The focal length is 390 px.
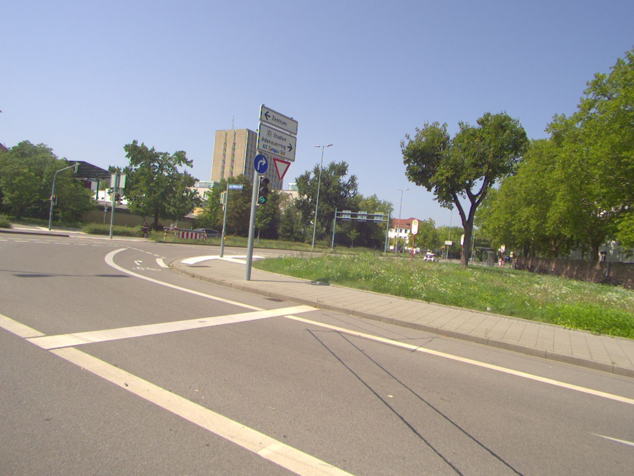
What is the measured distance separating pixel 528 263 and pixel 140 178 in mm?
58110

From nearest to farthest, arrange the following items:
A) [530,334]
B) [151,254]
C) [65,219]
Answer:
[530,334] → [151,254] → [65,219]

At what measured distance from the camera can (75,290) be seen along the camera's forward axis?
314 inches

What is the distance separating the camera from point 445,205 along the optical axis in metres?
25.4

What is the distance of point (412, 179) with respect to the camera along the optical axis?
26.2m

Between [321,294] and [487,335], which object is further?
[321,294]

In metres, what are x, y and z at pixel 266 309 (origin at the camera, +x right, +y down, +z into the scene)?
(-1.10, 1.50, 8.53)

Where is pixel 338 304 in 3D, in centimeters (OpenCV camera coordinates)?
(53, 160, 976)

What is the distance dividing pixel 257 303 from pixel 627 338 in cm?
851

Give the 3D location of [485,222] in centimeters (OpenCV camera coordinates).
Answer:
(2319, -204, 5356)

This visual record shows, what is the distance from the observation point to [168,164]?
185 feet

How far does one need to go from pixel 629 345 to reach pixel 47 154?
1850 inches

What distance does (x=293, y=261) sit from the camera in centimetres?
1723

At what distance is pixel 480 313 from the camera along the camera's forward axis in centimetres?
1033

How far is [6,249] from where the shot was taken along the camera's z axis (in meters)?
13.6

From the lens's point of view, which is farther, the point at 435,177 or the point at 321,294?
the point at 435,177

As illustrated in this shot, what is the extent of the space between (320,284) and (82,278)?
22.5 feet

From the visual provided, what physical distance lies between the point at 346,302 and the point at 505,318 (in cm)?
416

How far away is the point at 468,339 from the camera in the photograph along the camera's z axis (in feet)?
25.6

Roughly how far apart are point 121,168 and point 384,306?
170ft

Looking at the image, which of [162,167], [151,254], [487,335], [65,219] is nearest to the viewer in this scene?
[487,335]

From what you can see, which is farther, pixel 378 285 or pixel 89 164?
pixel 89 164

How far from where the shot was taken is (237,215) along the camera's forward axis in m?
68.4
